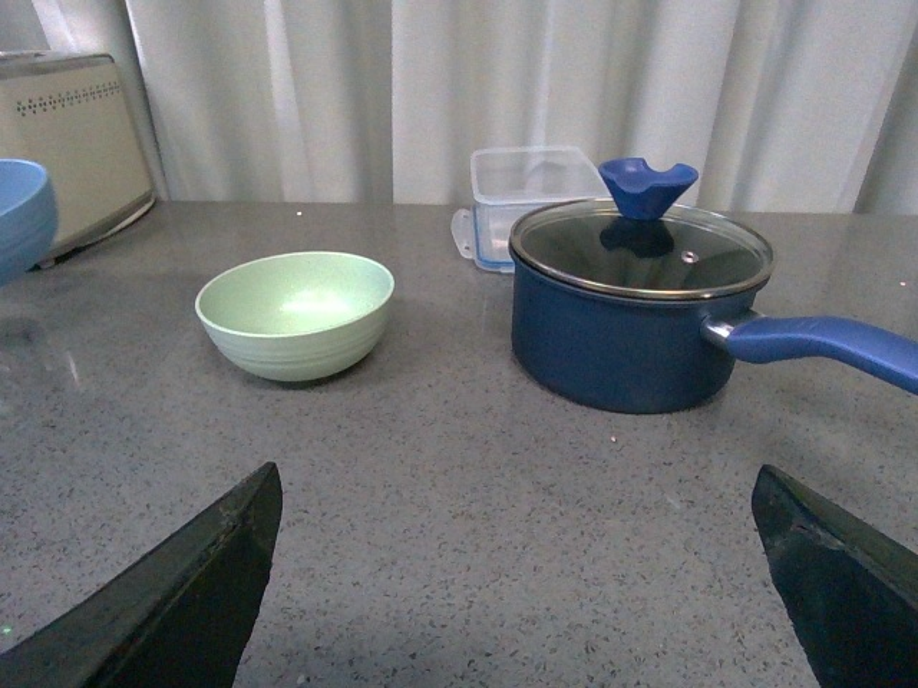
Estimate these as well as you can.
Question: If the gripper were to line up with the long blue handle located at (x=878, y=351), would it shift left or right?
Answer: right

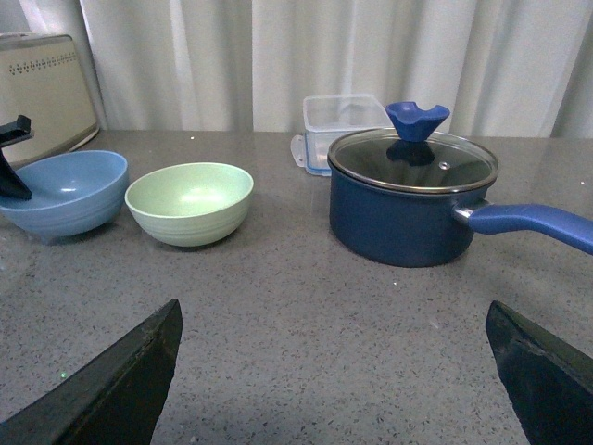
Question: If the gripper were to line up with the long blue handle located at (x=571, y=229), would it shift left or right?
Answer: right

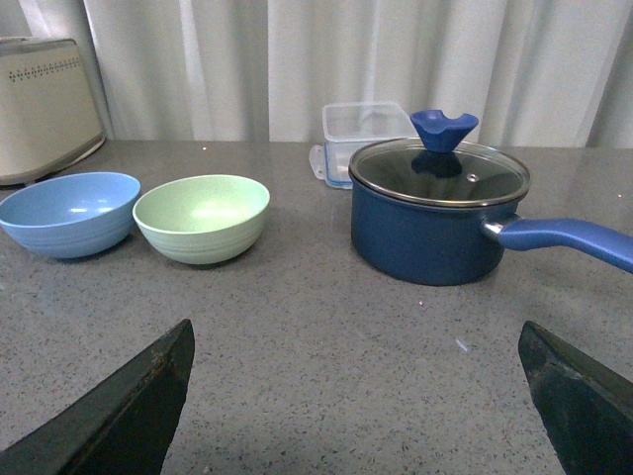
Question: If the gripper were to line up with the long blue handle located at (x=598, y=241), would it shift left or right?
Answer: right

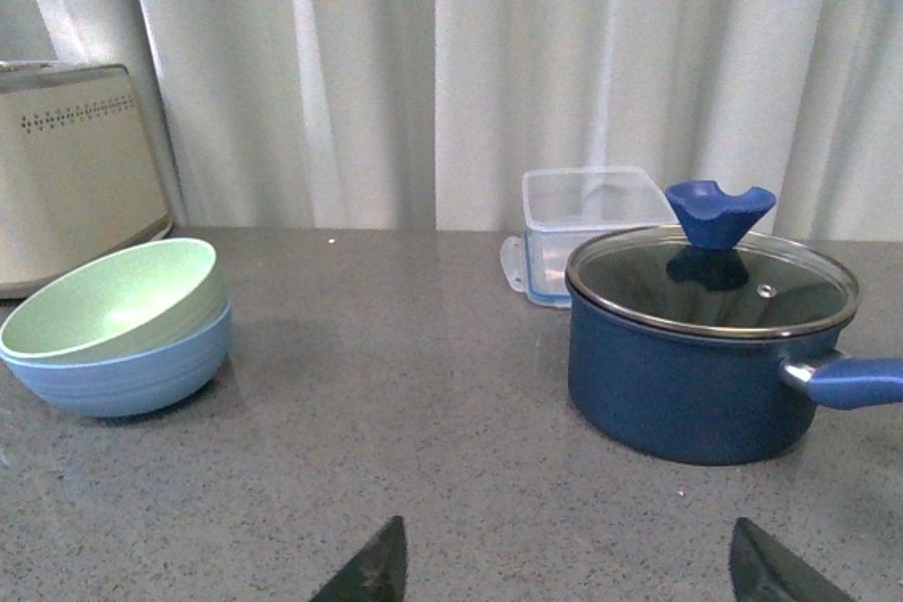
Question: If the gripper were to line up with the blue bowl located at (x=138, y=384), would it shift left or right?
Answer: left

